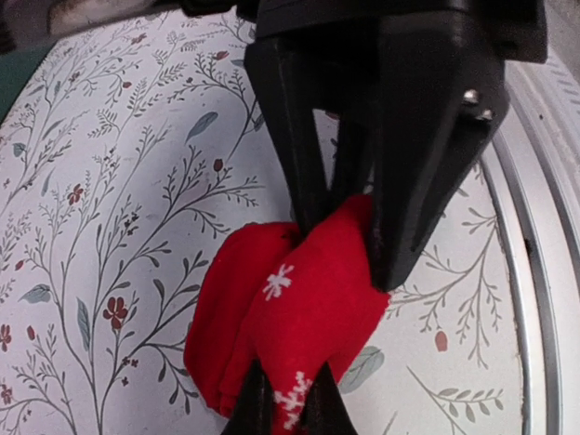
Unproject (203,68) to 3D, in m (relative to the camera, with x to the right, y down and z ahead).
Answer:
(-0.063, -0.109, 0.208)

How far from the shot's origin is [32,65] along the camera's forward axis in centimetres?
26.9

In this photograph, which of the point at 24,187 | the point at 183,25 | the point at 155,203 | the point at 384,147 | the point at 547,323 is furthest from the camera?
the point at 183,25

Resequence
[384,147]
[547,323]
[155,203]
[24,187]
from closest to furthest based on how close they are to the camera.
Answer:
[384,147] < [547,323] < [155,203] < [24,187]

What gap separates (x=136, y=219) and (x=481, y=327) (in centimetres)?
17.4

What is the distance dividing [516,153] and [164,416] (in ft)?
0.726

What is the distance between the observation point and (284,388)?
7.2 cm

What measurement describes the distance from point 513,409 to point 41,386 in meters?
0.228

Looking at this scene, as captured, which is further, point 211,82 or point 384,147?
point 211,82

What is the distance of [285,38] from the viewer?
0.089m

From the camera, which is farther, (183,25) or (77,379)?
(183,25)

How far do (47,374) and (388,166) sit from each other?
186 millimetres

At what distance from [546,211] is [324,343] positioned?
5.44 inches

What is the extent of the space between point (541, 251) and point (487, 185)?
0.044m

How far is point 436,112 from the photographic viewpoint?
0.197 feet

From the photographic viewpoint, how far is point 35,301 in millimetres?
139

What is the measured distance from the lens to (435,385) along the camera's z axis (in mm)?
104

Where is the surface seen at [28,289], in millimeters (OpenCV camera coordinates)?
(-159, 44, 144)

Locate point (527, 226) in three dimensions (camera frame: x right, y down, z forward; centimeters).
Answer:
(11.9, 0.5, 12.8)

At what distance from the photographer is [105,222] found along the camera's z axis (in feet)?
0.515

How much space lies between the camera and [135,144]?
18.1 centimetres

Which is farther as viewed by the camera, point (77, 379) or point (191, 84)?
point (191, 84)

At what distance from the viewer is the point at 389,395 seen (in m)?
0.105
